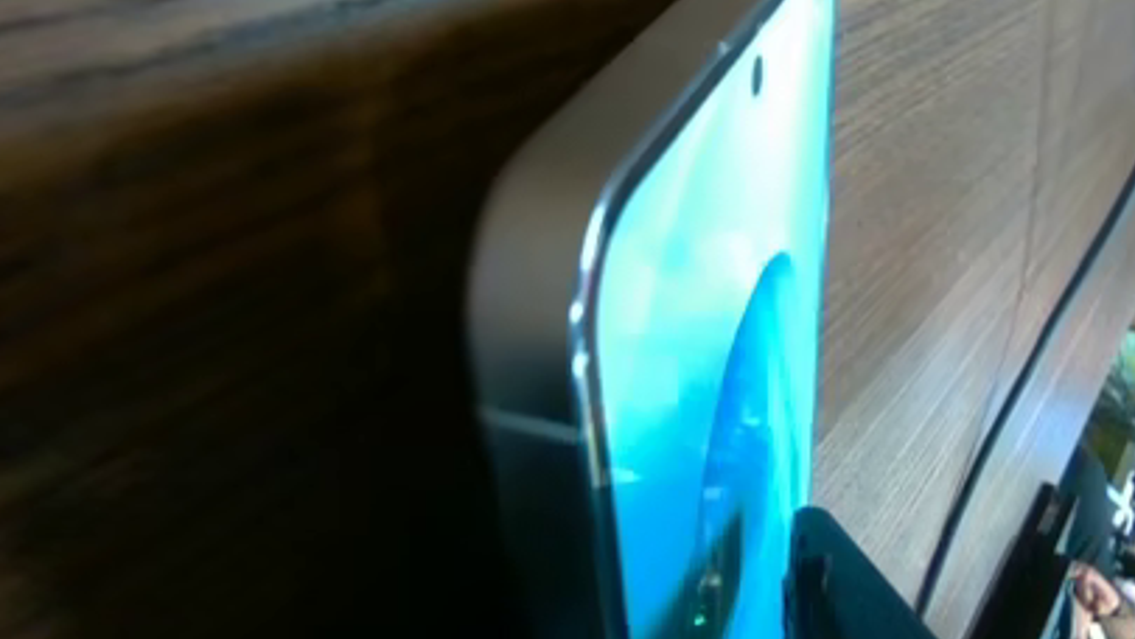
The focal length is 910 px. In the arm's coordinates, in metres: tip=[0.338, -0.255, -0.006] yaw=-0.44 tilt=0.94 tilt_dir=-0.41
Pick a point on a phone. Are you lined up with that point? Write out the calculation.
Phone: pixel (651, 256)
Spot straight below the gripper: (580, 506)
Offset right in the picture ≈ -0.019 m (measured in the arm's xy plane; from this camera angle, the point appears right of the landing spot)
Offset up in the picture ≈ 0.047 m
Picture right, in the arm's axes = (cos(yaw), sin(yaw)) = (cos(-0.44), sin(-0.44)) = (0.905, -0.426)
Picture up, in the arm's axes = (-sin(yaw), cos(yaw)) = (0.426, 0.905)
Move = offset right × picture right + offset up × picture up = -0.019 × (0.905, -0.426) + 0.047 × (0.426, 0.905) = (0.003, 0.051) m
New position = tip + move = (0.338, -0.255) + (0.003, 0.051) = (0.341, -0.204) m
Distance to move = √(0.003² + 0.051²) = 0.051 m
Lined up (within 0.02 m)? 0.051 ≥ 0.02, so no
